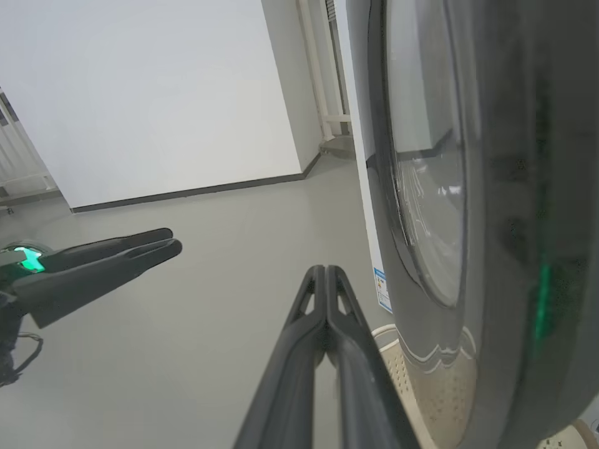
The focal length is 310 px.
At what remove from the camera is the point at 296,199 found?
1.359 meters

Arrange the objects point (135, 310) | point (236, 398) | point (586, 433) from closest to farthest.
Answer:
point (586, 433) < point (236, 398) < point (135, 310)

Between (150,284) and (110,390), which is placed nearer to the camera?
(110,390)

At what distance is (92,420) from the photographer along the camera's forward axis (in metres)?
0.558

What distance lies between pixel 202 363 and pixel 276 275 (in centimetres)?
29.8

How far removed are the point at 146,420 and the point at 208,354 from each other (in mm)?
154

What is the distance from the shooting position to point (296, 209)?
4.115 feet

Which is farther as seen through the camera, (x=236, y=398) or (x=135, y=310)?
(x=135, y=310)

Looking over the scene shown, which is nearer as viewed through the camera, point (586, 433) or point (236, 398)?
point (586, 433)

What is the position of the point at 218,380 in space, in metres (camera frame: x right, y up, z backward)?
(-0.155, -0.301, -0.593)

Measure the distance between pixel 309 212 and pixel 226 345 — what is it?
64.7 centimetres

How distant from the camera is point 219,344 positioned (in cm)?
67.5

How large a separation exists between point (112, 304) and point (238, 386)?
21.42 inches

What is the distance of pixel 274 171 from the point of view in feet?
5.349

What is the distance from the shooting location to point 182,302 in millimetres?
837

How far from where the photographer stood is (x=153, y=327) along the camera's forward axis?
0.771 m

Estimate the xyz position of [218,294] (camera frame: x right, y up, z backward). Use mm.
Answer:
(-218, -191, -839)

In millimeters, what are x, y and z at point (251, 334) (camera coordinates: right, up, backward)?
(-106, -246, -684)

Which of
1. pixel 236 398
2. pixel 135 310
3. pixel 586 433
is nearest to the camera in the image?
pixel 586 433

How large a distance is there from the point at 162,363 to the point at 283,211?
29.17 inches

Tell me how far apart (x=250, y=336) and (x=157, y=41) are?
142.1 cm

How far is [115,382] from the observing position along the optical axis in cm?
63.2

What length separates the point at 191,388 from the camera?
0.587m
